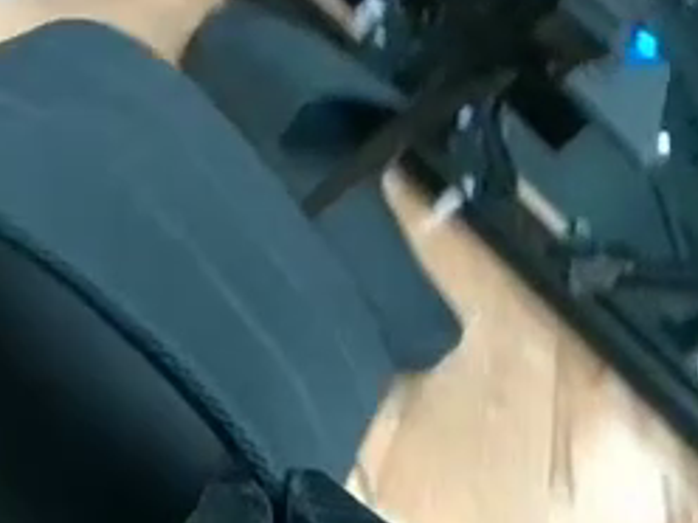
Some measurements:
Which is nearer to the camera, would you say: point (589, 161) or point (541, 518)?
point (541, 518)

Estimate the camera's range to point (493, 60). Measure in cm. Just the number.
60.5

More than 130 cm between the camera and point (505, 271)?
no

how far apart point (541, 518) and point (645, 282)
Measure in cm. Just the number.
23.2

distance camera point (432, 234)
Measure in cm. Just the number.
59.0

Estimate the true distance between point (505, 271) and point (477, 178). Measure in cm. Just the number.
6.5

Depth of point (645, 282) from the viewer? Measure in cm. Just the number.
63.7

